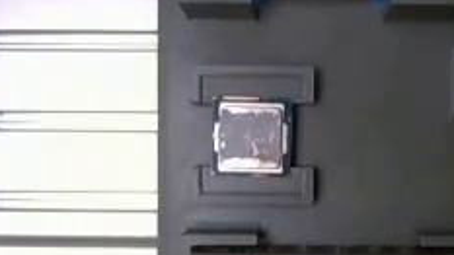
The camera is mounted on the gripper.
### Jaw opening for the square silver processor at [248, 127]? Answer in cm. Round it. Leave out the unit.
4

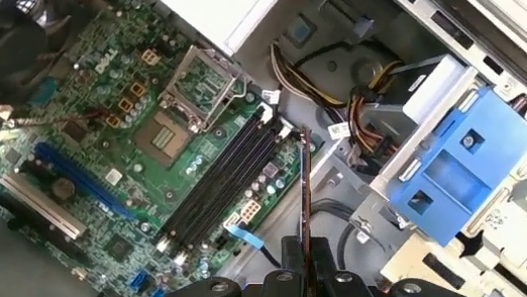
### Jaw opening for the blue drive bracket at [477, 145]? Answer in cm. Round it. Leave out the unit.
4

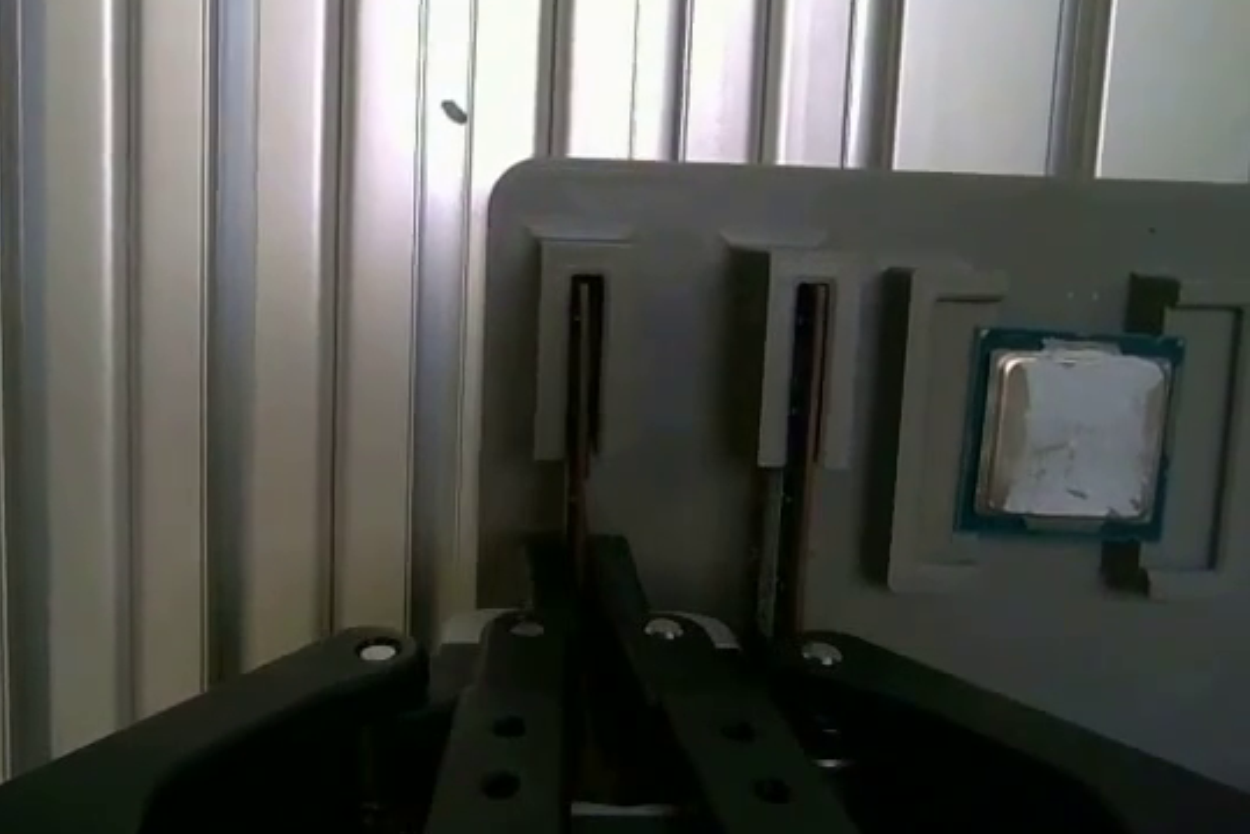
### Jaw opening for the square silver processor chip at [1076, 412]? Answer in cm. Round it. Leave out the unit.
3

